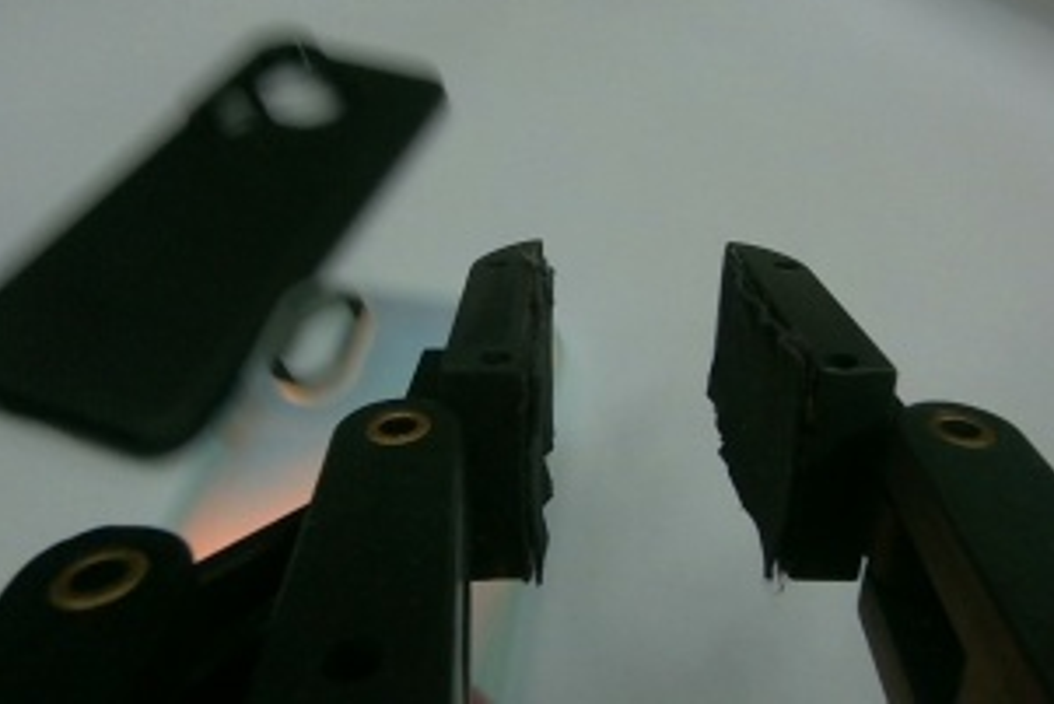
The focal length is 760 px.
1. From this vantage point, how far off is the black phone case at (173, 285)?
about 19.0cm
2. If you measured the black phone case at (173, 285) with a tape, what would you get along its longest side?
about 14.5cm
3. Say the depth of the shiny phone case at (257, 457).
about 17.1cm
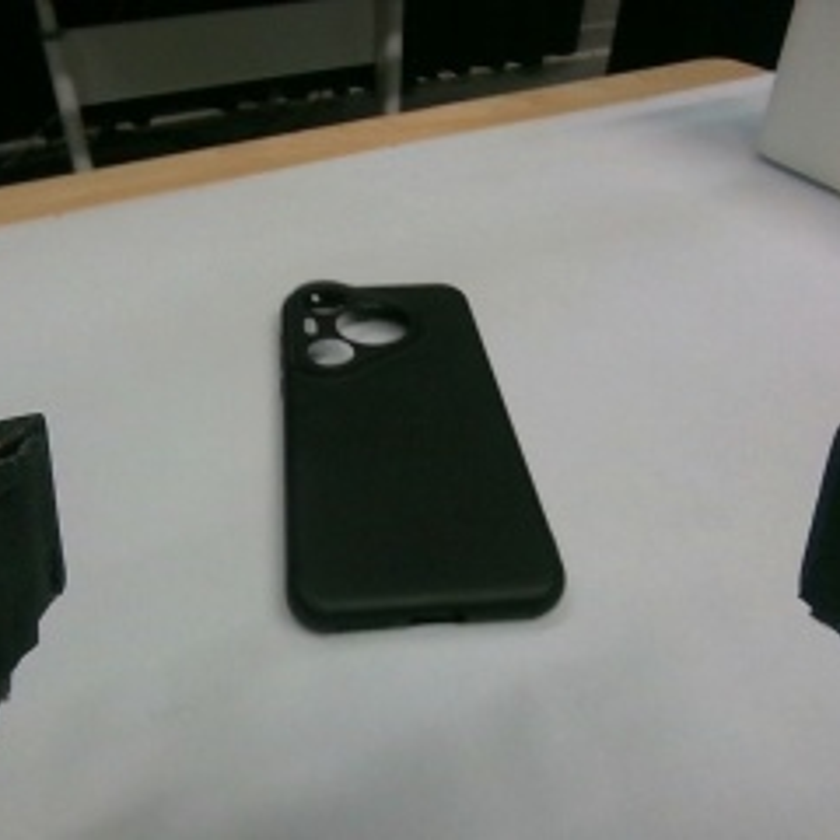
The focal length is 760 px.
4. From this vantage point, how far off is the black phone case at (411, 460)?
about 24.4cm
